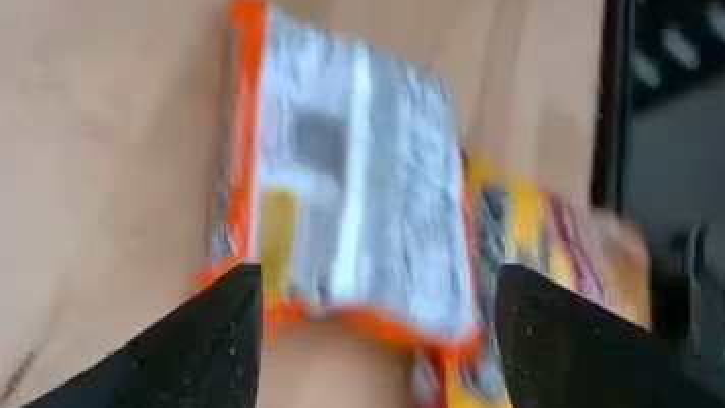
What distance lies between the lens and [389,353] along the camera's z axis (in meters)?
0.278

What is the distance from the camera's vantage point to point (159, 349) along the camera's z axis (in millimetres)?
73

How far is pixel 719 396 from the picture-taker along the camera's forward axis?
0.067 metres

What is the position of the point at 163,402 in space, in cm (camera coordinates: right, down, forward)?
(-1.9, 1.9, 6.2)

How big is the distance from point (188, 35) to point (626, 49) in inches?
13.61

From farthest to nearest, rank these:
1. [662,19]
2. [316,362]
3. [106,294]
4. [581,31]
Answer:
[662,19] > [581,31] > [316,362] > [106,294]

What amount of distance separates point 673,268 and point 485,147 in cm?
178.6

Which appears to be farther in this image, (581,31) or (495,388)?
(581,31)

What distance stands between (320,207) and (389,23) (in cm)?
15.3

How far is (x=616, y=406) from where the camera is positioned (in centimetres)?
7.3

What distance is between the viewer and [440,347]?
25.8cm

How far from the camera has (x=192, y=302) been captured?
0.289 ft

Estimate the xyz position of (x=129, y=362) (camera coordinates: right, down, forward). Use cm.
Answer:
(-2.5, 1.7, 7.0)

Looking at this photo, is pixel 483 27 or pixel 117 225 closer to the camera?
pixel 117 225

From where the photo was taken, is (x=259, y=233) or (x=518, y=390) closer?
(x=518, y=390)

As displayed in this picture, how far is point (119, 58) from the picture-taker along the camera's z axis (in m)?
0.249

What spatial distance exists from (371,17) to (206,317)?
0.283 metres

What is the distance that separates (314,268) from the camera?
0.223 meters

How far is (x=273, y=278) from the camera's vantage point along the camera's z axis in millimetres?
221

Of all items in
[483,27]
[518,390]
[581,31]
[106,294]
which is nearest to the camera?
[518,390]

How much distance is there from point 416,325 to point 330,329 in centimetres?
3.8

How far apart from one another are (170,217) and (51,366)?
0.214 ft

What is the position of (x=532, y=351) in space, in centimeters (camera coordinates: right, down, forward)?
(2.3, 2.0, 9.3)
